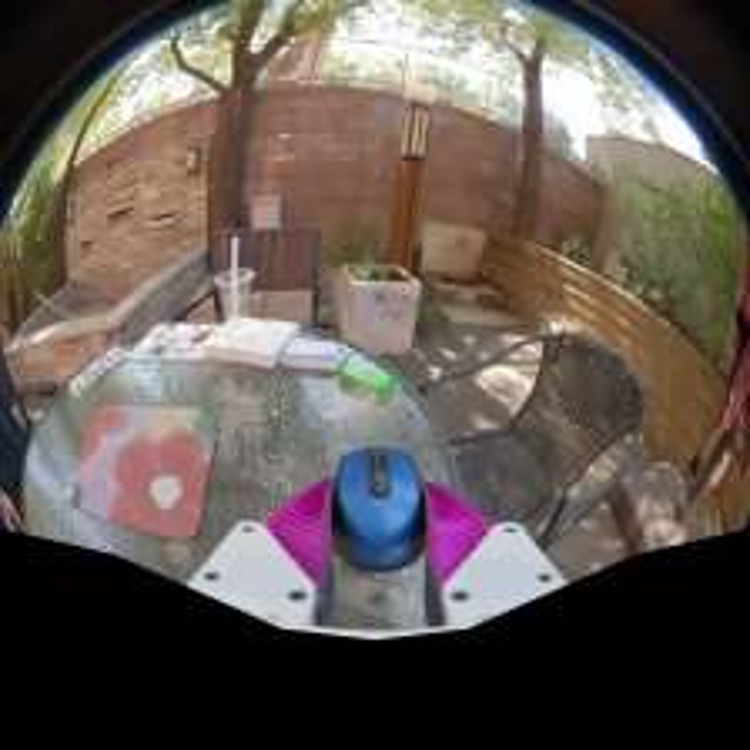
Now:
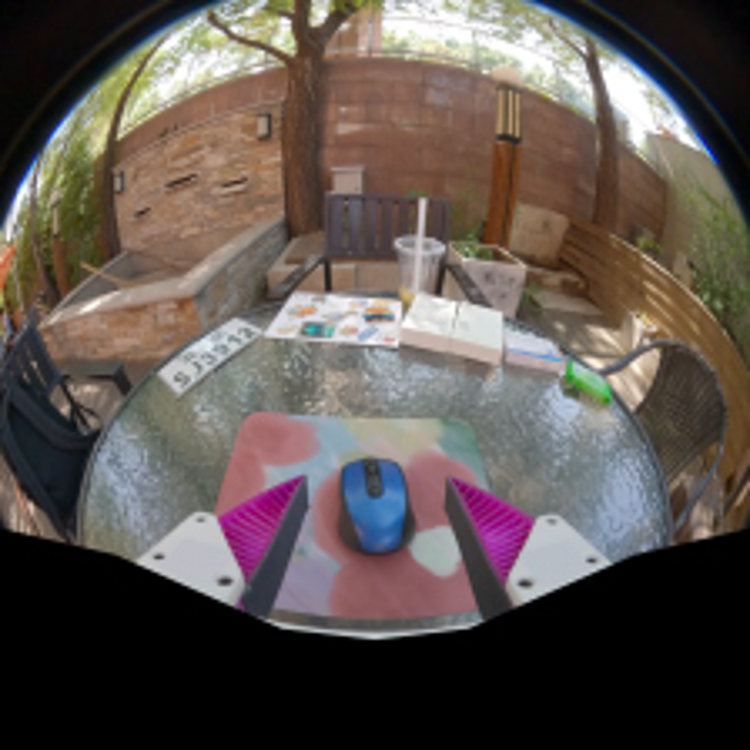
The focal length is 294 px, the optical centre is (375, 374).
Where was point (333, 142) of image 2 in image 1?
[255, 173]
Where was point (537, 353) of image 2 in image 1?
[316, 355]
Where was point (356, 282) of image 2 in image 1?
[265, 310]
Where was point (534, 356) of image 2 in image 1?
[310, 358]
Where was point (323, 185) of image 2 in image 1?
[242, 217]
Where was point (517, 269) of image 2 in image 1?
[411, 286]
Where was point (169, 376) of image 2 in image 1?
[72, 386]
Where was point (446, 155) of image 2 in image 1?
[362, 181]
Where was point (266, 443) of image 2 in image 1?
[106, 423]
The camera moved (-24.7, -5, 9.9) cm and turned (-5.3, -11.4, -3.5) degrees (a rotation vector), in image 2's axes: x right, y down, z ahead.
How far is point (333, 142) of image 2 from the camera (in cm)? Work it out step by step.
Match in image 1: (255, 173)
Lens distortion: too large to triangulate
Estimated depth ≈ 227.7 cm
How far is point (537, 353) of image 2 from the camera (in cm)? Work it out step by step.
Match in image 1: (316, 355)
Lens distortion: too large to triangulate
Estimated depth ≈ 39.0 cm
